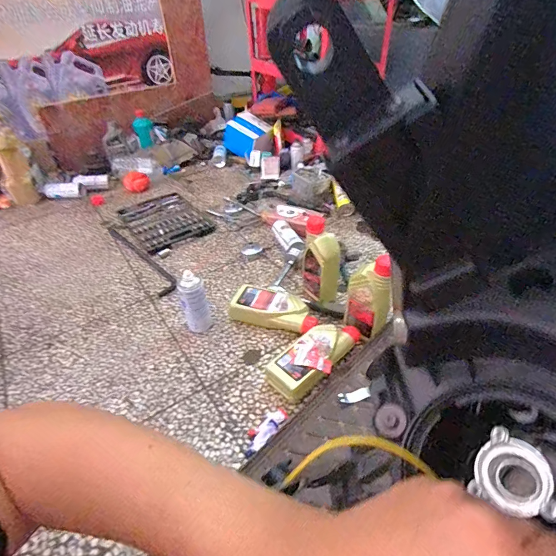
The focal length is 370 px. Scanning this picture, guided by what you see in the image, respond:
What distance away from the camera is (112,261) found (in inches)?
48.92

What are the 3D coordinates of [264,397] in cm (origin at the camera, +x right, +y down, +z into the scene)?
(-3.1, 26.9, 82.6)

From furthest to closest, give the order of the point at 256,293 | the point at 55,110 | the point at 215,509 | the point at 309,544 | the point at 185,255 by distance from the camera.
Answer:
the point at 55,110, the point at 185,255, the point at 256,293, the point at 215,509, the point at 309,544

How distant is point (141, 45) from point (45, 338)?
1.509 m

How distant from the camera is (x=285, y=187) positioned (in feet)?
5.266

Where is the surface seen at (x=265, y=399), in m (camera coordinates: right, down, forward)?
(-0.029, 0.273, 0.821)

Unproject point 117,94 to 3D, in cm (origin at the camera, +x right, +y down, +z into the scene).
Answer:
(-77.2, -88.4, 176.4)

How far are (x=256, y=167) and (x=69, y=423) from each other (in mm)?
1623

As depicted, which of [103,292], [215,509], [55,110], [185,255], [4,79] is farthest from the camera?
[55,110]

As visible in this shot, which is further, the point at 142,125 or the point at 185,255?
the point at 142,125

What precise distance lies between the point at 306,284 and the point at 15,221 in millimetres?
1166

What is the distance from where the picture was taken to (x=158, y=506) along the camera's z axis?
8.09 inches

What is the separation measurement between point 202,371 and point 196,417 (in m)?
0.121

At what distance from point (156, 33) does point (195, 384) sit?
5.733 ft

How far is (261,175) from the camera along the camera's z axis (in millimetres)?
1653

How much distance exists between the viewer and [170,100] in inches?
74.50

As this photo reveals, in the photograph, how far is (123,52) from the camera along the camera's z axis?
1.721 metres

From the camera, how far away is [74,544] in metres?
0.621

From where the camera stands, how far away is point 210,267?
1196 mm

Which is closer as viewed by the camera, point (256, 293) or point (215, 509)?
point (215, 509)

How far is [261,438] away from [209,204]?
102.5cm

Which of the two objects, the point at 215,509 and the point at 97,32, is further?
the point at 97,32

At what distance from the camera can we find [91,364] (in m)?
0.910
